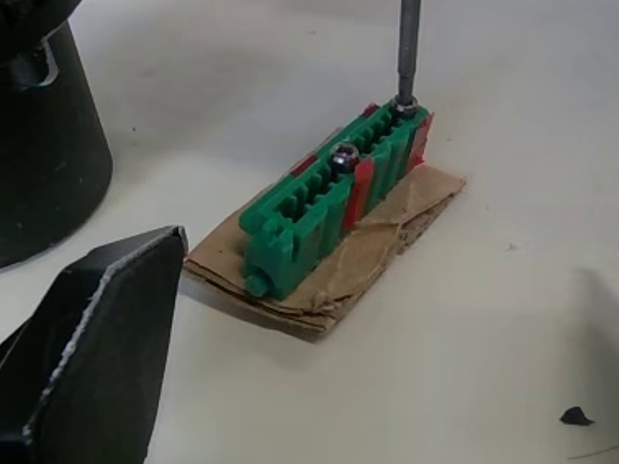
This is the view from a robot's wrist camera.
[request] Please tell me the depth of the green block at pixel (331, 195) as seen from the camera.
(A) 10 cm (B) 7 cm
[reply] (A)
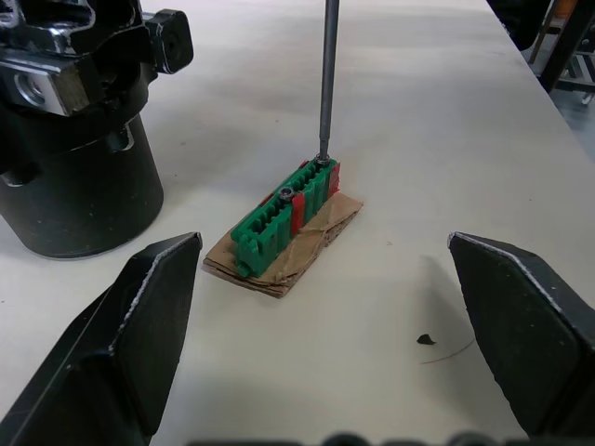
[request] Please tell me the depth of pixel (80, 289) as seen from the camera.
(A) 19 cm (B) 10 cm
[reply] (B)
